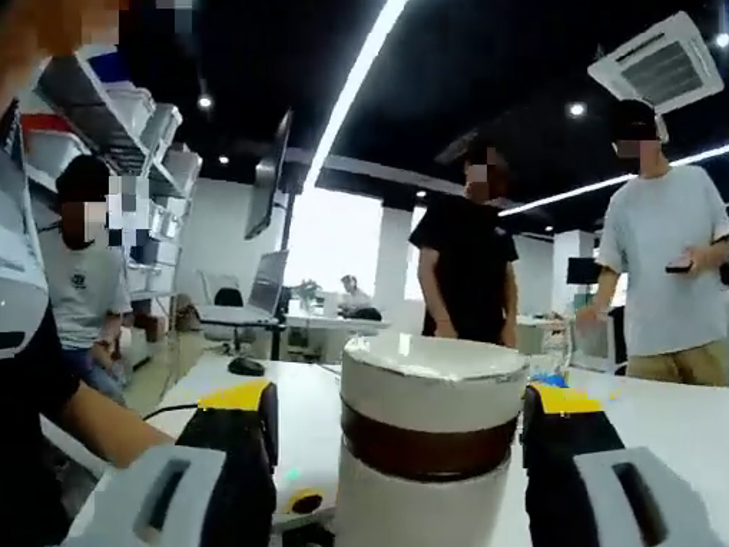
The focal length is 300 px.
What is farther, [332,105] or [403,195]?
[403,195]

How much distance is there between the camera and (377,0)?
1.512 meters

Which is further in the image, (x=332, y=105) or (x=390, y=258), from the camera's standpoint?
(x=390, y=258)

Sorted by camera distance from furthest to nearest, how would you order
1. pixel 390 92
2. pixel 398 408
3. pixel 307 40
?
pixel 390 92 → pixel 307 40 → pixel 398 408

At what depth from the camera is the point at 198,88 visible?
8.409 ft

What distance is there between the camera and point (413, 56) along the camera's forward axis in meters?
2.102

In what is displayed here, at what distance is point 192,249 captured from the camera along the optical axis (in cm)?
413.6

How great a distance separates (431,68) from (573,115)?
160.3cm

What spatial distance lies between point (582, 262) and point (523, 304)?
2322mm

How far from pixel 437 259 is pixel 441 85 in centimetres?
216.6

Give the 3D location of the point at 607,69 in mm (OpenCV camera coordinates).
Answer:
(1675, -1420, 1211)

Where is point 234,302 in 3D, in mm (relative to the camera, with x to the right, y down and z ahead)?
(-1516, 356, 3266)

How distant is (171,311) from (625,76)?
543.5 centimetres

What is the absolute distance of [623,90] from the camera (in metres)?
1.315

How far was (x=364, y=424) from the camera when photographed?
0.082 m

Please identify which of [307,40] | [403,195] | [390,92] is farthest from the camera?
[403,195]

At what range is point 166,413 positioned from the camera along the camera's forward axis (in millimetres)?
391

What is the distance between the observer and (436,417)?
0.072 meters

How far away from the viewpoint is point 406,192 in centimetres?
500.9

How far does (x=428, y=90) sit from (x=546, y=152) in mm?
1804

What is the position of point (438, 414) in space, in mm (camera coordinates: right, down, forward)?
(19, 38, 72)

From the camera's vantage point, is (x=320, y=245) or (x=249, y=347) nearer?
(x=249, y=347)

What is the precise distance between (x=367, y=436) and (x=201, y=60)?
340.2cm
